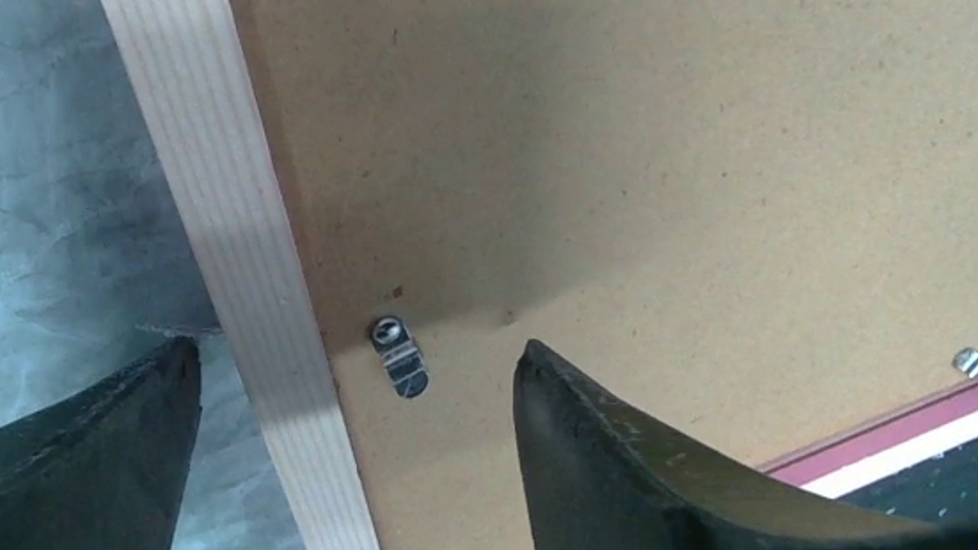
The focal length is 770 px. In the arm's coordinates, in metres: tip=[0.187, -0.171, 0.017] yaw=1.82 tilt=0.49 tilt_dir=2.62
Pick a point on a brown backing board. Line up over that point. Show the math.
Brown backing board: pixel (698, 82)
Going straight down, the gripper lands at: (345, 335)
Gap right in the picture: about 0.072 m
Gap up in the picture: about 0.046 m
Picture right, in the arm's axes = (cos(yaw), sin(yaw)) = (cos(1.82), sin(1.82)) = (-0.247, 0.969)
Picture up, in the arm's axes = (-sin(yaw), cos(yaw)) = (-0.969, -0.247)
Move = gap right * picture right + gap up * picture up = 0.072 * (-0.247, 0.969) + 0.046 * (-0.969, -0.247) = (-0.062, 0.058) m
New position = tip + move = (0.187, -0.171) + (-0.062, 0.058) = (0.125, -0.113) m
Distance to move = sqrt((-0.062)^2 + 0.058^2) = 0.085 m
Lined up to begin with (within 0.02 m)? 0.085 >= 0.02, so no
